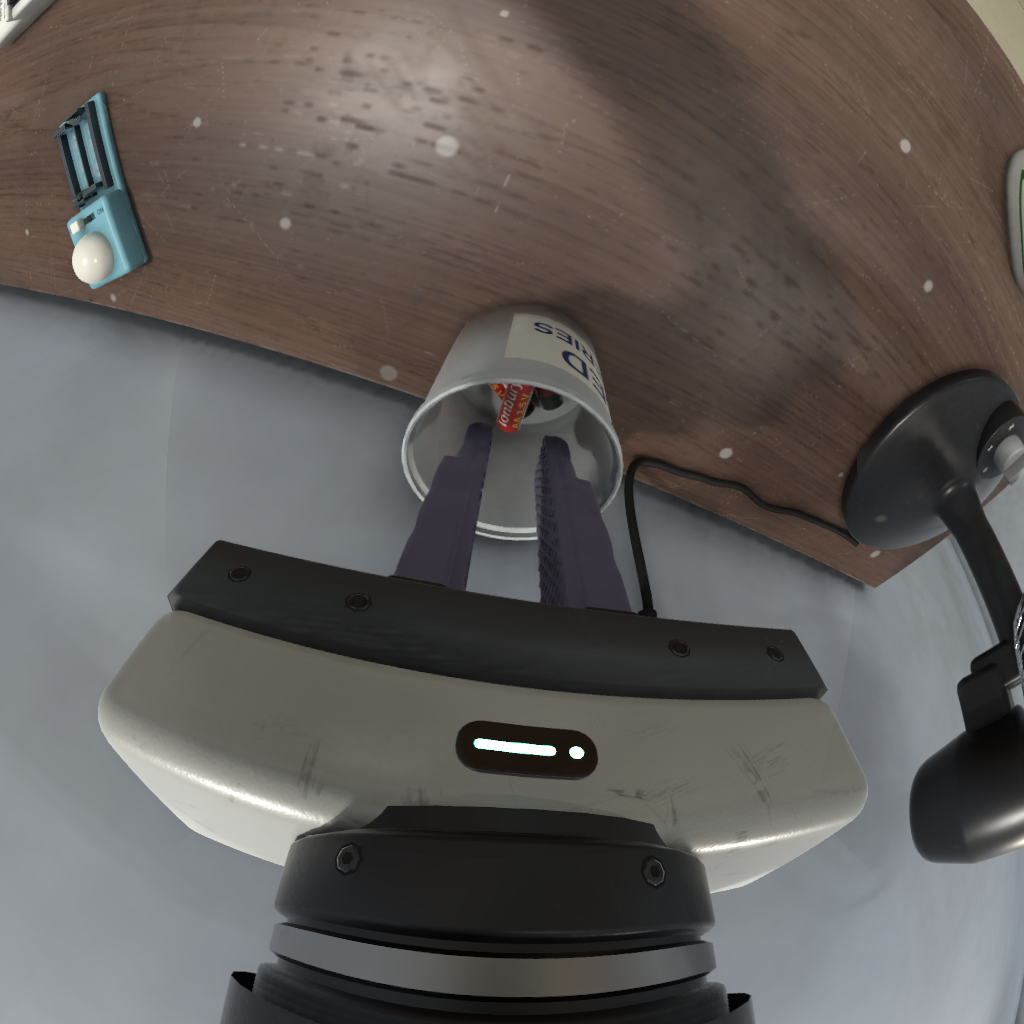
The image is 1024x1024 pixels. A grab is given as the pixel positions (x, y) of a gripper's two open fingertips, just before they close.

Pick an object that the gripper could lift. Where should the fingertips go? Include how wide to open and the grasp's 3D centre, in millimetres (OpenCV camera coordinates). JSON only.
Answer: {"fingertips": [[72, 208], [126, 170]], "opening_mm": 69, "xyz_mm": [-264, -204, 134]}

